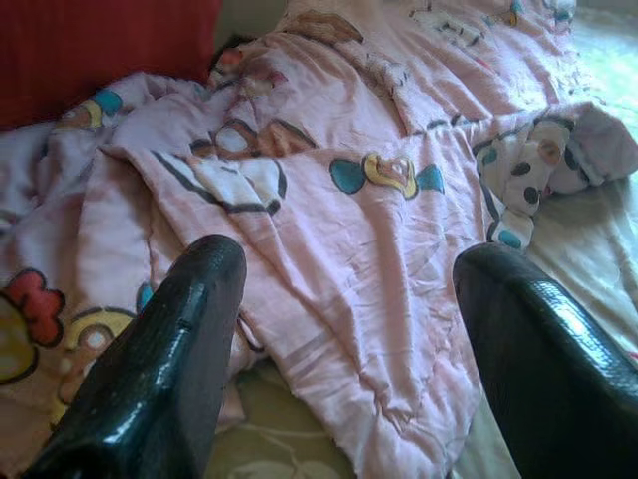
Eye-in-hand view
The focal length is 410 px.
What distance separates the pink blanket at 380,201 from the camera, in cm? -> 44.8 centimeters
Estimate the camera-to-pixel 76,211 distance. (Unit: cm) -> 32.7 centimeters
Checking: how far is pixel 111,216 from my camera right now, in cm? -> 32.4 centimeters
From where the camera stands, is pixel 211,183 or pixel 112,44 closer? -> pixel 211,183
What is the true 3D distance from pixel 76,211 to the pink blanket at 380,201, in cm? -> 29.3 centimeters
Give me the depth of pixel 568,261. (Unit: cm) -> 50.0 centimeters
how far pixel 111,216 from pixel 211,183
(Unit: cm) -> 9.4 centimeters
